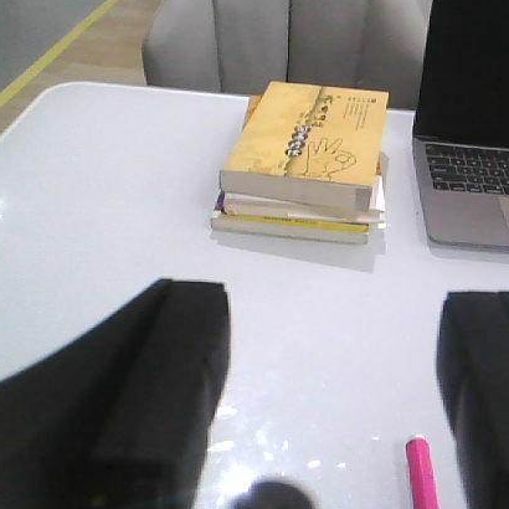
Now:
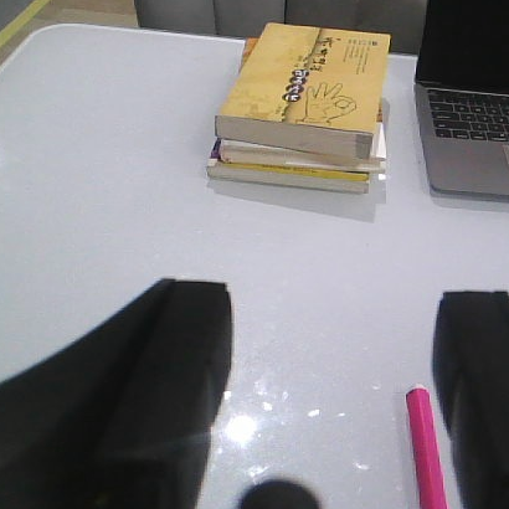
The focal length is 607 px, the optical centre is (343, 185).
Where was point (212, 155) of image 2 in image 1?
[216, 208]
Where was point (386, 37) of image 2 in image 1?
[385, 95]
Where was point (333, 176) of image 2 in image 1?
[333, 228]
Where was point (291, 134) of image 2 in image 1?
[292, 188]
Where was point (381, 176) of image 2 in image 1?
[380, 228]
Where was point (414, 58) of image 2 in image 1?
[411, 114]
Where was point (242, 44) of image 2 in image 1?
[246, 101]
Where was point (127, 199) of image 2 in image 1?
[133, 250]
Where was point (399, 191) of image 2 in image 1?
[398, 242]
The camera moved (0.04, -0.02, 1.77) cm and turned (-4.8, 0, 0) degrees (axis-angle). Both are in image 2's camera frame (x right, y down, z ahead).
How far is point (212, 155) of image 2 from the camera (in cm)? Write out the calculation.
Match in image 1: (216, 208)
Lens distortion: small
With the camera's turn undone = (216, 208) rotated by (4.8, 0, 0) degrees = (216, 157)
Parallax in x = 216 - 212 = 4 px, too small to triangulate
Estimated depth ~ 57.4 cm
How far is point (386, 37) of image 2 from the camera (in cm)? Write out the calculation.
Match in image 1: (385, 95)
Lens distortion: small
With the camera's turn undone = (385, 95) rotated by (4.8, 0, 0) degrees = (386, 42)
Parallax in y = 42 - 37 = 5 px, too small to triangulate
Estimated depth ~ 69.3 cm
